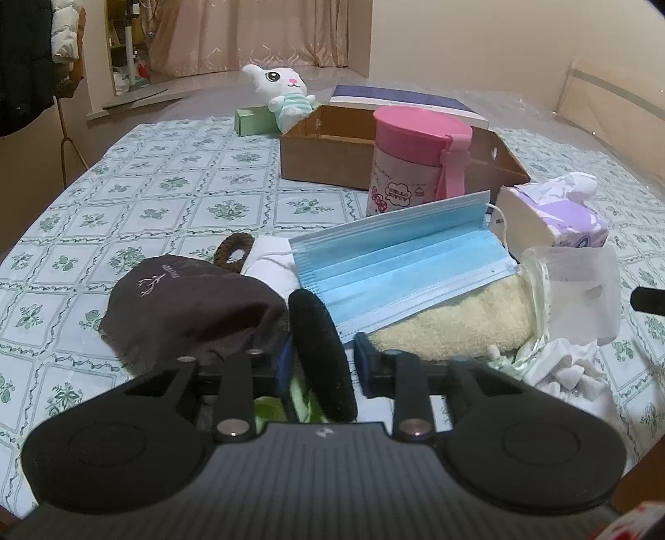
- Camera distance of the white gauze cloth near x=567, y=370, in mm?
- Approximately 170 mm.
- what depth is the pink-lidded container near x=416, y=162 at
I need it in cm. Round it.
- Approximately 24 cm.
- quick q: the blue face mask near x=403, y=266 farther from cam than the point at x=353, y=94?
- No.
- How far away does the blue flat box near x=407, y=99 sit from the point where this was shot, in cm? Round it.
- Approximately 65 cm.
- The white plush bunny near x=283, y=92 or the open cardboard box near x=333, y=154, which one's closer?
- The open cardboard box.
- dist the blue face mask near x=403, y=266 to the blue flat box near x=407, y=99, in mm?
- Approximately 589 mm.
